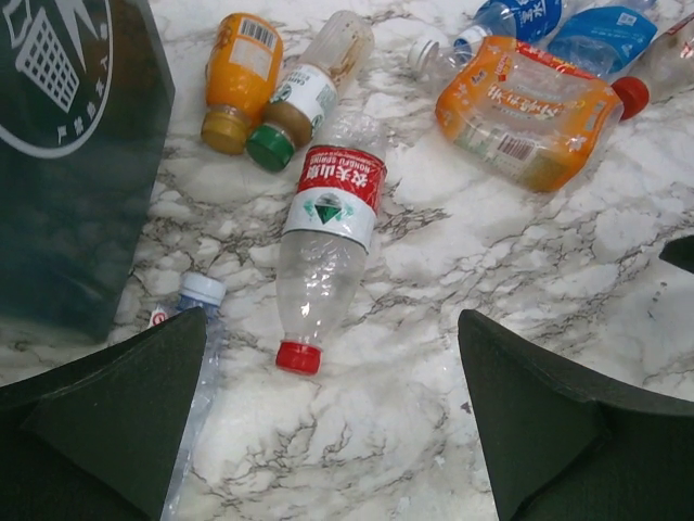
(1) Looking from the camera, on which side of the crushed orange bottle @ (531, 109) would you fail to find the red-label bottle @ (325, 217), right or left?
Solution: Right.
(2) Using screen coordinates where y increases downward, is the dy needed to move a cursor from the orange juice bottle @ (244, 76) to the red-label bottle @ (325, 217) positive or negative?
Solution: Positive.
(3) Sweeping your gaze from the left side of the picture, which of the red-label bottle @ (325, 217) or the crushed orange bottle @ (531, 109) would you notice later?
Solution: The crushed orange bottle.
